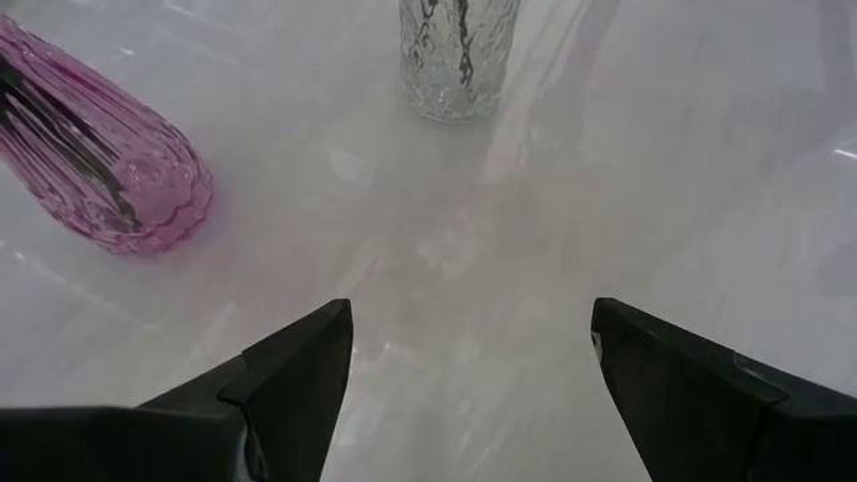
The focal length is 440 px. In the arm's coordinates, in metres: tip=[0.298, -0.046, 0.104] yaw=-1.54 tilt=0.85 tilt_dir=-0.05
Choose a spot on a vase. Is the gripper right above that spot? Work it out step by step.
Vase: at (109, 168)
Spot straight below the gripper: (433, 397)
Gap right in the picture ≈ -0.151 m
Gap up in the picture ≈ 0.089 m
Picture right, in the arm's axes = (cos(yaw), sin(yaw)) = (cos(-1.54), sin(-1.54)) = (0.031, -1.000)
Picture up, in the arm's axes = (-sin(yaw), cos(yaw)) = (1.000, 0.031)
Move = gap right · picture right + gap up · picture up = -0.151 · (0.031, -1.000) + 0.089 · (1.000, 0.031) = (0.084, 0.154) m
Target = tip + move = (0.298, -0.046) + (0.084, 0.154) = (0.382, 0.108) m
Length of the move = √(0.084² + 0.154²) = 0.175 m
Lined up (within 0.02 m)? 0.175 ≥ 0.02, so no
